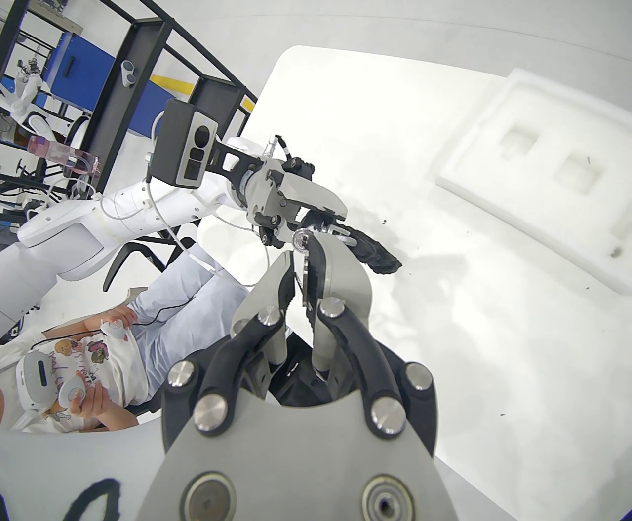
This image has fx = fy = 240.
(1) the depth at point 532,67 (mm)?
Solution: 848 millimetres
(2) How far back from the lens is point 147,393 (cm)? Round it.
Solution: 73 centimetres
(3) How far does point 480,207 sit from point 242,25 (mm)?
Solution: 2410 millimetres
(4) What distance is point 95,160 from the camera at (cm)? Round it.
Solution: 86 centimetres
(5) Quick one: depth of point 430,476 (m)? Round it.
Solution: 0.05 metres
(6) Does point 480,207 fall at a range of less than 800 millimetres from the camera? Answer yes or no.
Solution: yes
